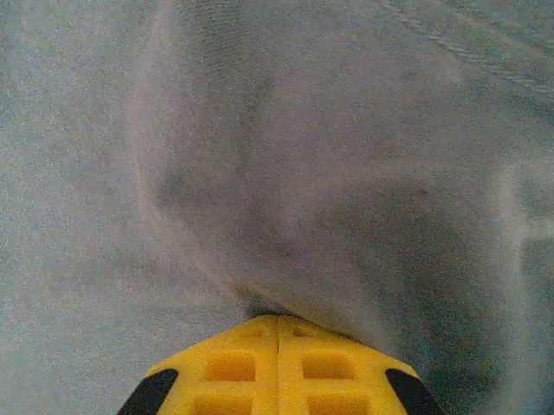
Query: Depth to point (x=170, y=130), please. (in m) Digits only.
Result: 0.093
Query: What's the camera depth reading for the t-shirt near (x=303, y=173) (m)? Digits only.
Result: 0.087
Query: How far is point (x=518, y=341) located from the t-shirt near (x=303, y=173) (m)? Digits only.
Result: 0.069
Query: Can you tell if point (x=139, y=309) is more than 0.2 metres away from the camera?
Result: Nope.
Query: How far is point (x=153, y=90) from where the picture was taken (m)? Digits only.
Result: 0.092
Query: Estimate the distance between the camera and point (x=47, y=73). (in m) Digits only.
Result: 0.098
Query: Estimate the distance between the camera and point (x=415, y=175). (in m) Digits only.
Result: 0.081
